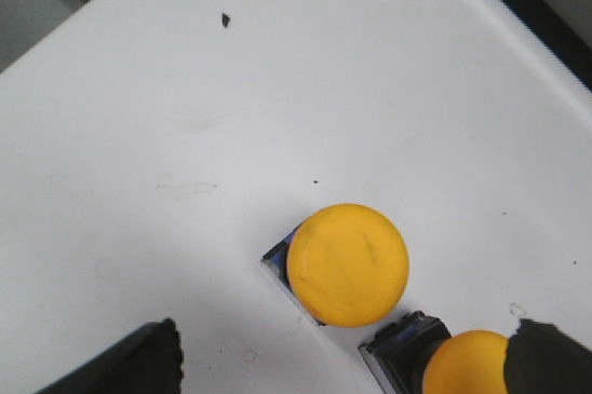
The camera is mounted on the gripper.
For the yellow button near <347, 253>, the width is 4 centimeters.
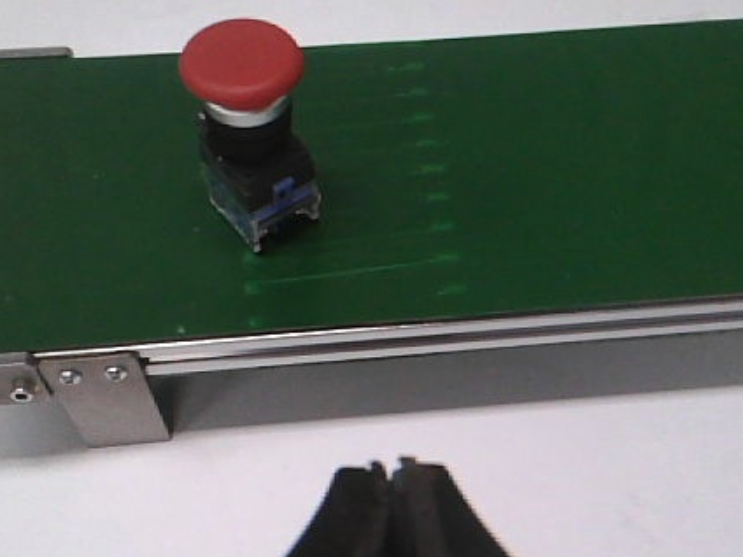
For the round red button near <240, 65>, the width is 4 centimeters.
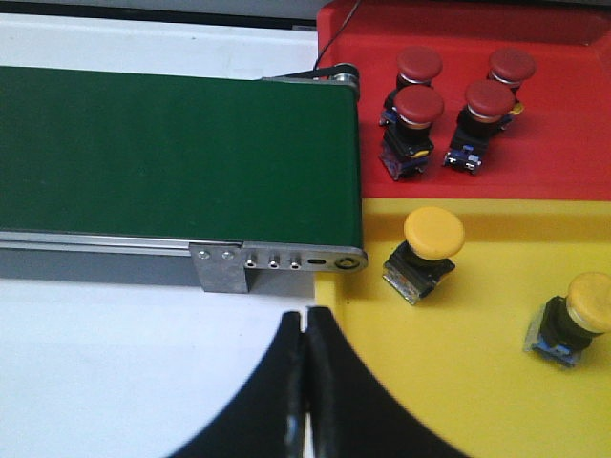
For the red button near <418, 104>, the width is 4 centimeters.
